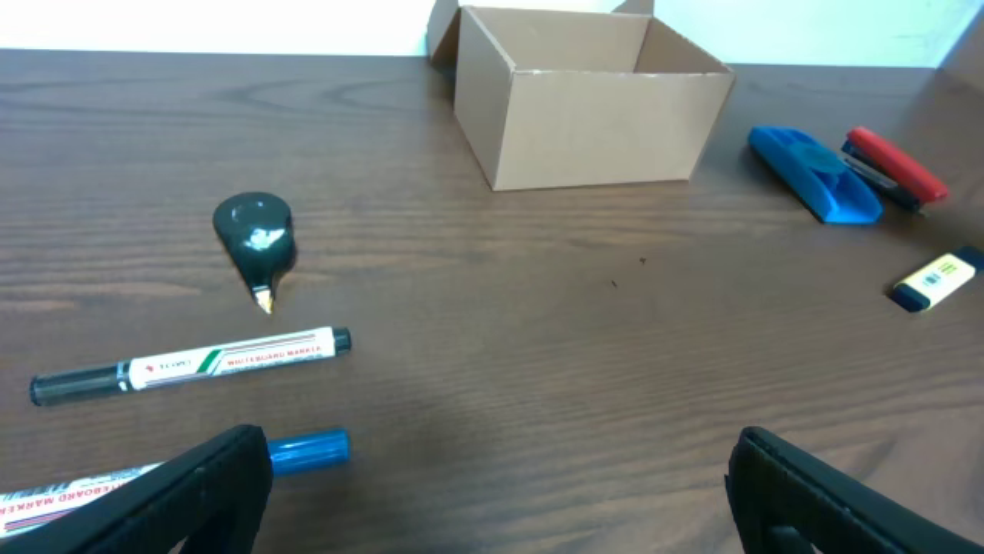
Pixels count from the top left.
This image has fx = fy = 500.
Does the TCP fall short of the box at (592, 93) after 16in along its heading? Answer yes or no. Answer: No.
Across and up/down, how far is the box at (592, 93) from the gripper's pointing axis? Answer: Right: 0.069m; up: 0.034m.
